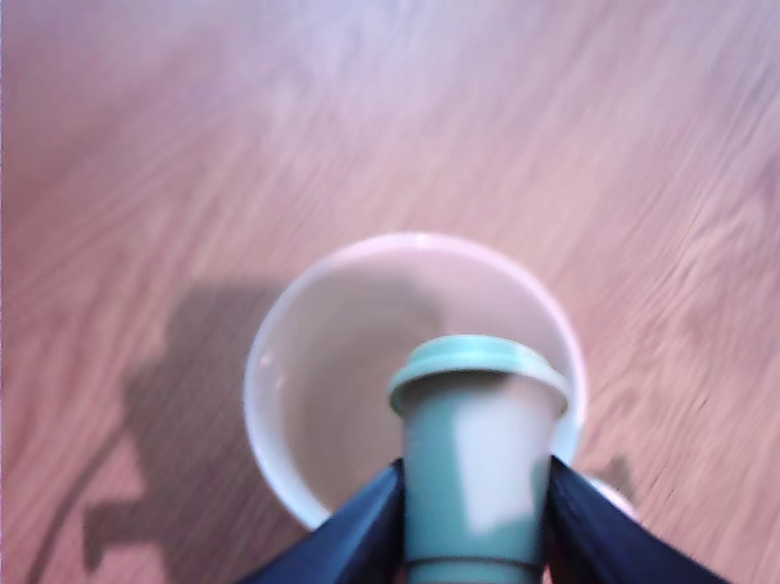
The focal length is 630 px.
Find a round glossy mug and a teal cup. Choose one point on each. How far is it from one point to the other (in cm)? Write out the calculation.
Round glossy mug: at (276, 416), depth ≈ 15.3 cm
Teal cup: at (476, 465), depth ≈ 10.4 cm
Offset across the image ≈ 4.6 cm
Depth offset = 15.3 − 10.4 = 4.9 cm
Distance = √(offset across the image² + depth offset²) = √(4.6² + 4.9²) = 6.7 cm
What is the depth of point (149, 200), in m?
0.246
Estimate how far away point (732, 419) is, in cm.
24.1
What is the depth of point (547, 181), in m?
0.268
